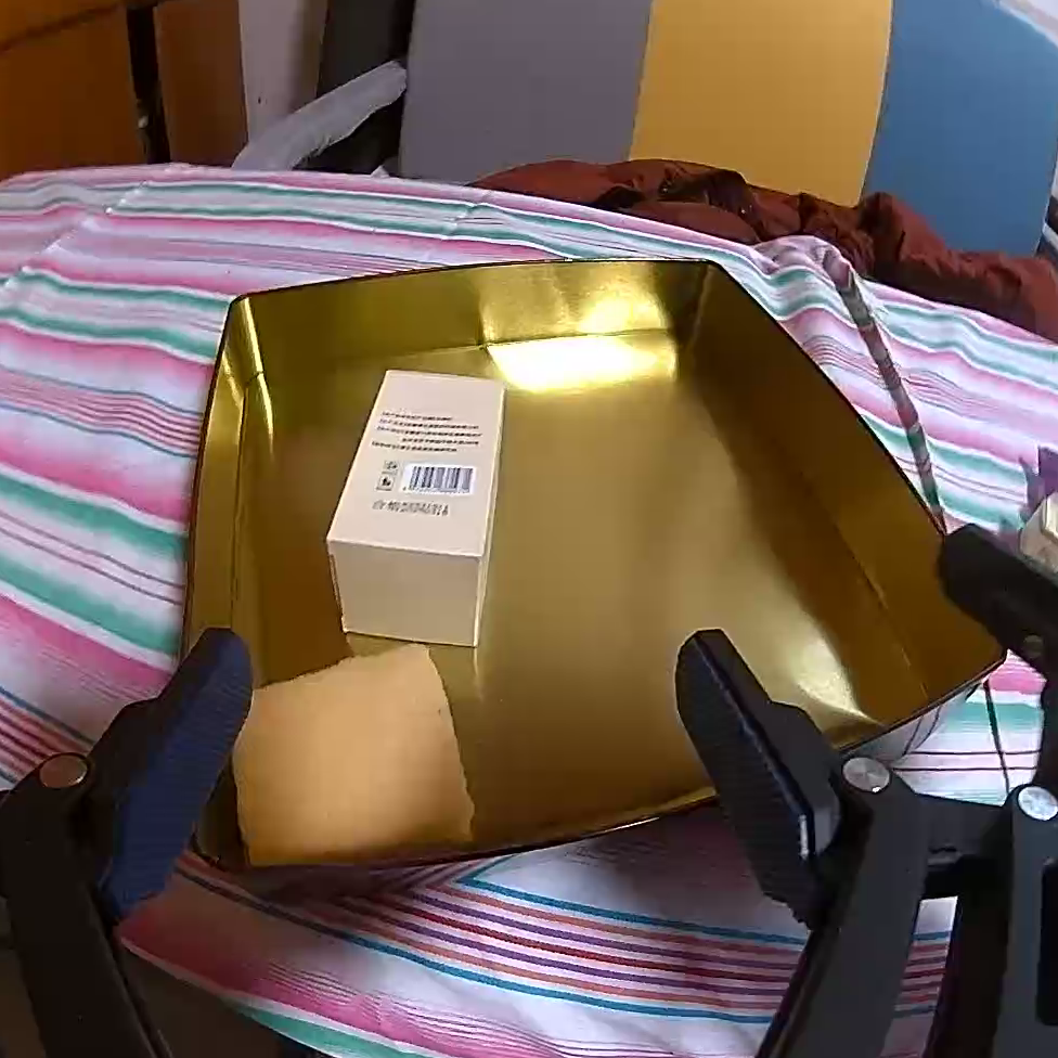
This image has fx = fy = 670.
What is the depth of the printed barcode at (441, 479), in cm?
22.7
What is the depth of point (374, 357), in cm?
36.5
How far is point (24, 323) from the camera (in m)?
0.402
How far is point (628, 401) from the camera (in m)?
0.349
